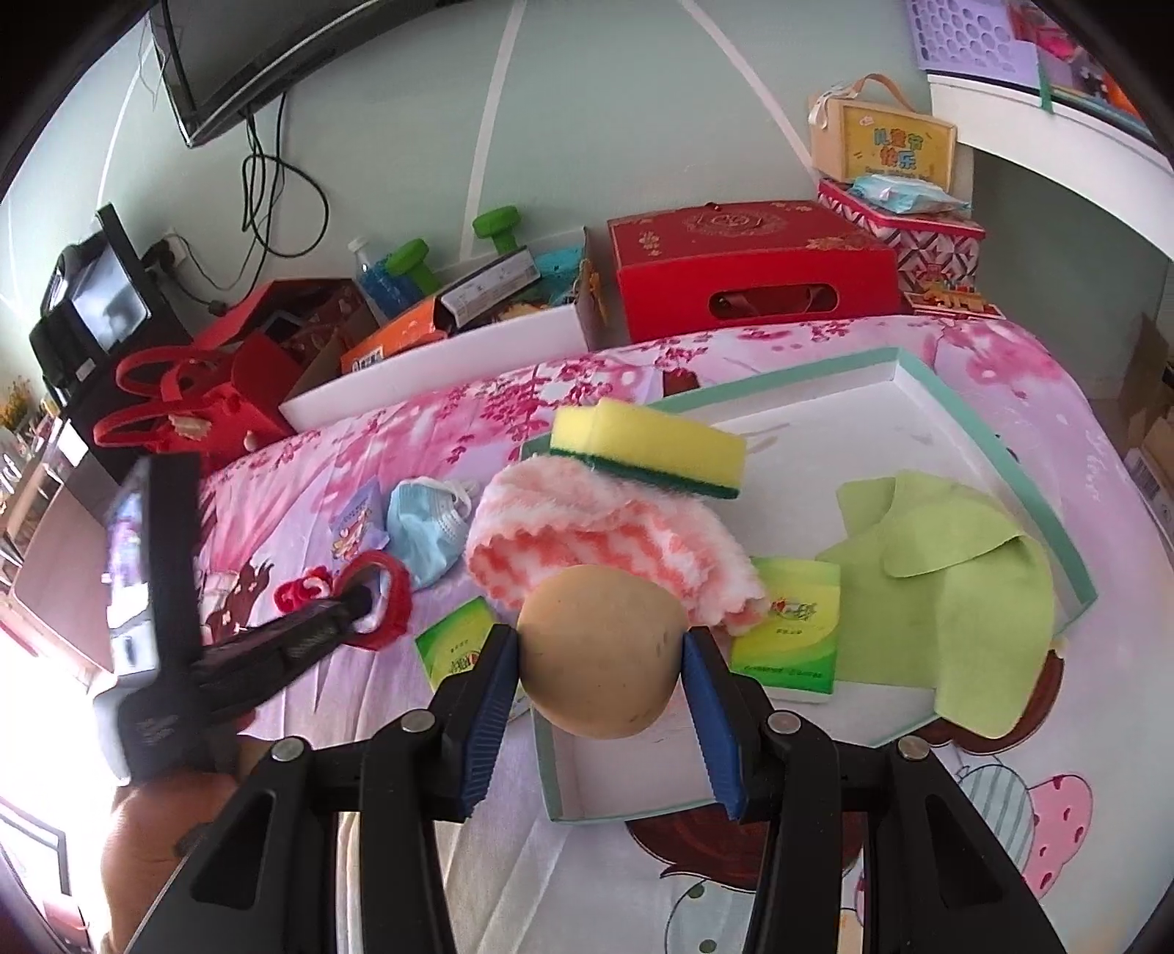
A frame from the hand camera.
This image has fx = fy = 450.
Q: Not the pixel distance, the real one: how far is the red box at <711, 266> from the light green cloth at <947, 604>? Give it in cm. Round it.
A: 40 cm
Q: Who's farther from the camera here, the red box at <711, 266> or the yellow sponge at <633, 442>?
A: The red box
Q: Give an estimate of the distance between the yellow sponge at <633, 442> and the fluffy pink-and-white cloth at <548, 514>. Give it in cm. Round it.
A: 5 cm
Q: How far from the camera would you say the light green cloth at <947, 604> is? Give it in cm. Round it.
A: 15 cm
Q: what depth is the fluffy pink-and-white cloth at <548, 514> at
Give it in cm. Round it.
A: 17 cm
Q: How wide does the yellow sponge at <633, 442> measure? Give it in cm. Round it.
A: 3 cm
